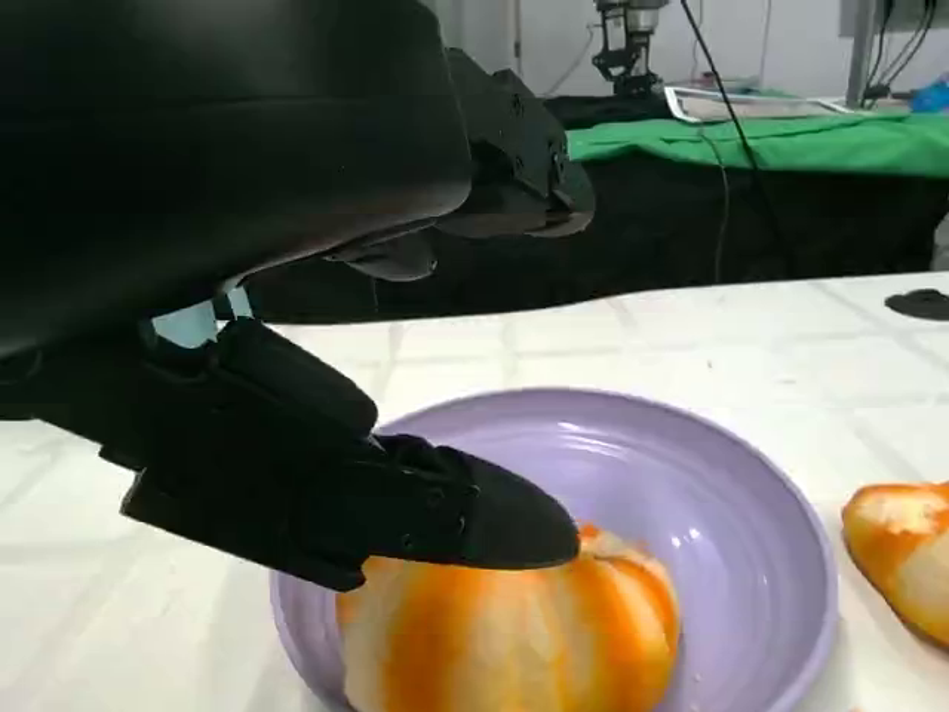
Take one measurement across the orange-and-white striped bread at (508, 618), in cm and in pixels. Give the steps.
Real span ≈ 9.7 cm
Endpoints: (338, 618), (678, 618)
Apparent span = 678 − 338 = 340 px
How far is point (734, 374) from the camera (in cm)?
36.4
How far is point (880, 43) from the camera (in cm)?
112.7
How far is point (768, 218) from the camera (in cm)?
71.4
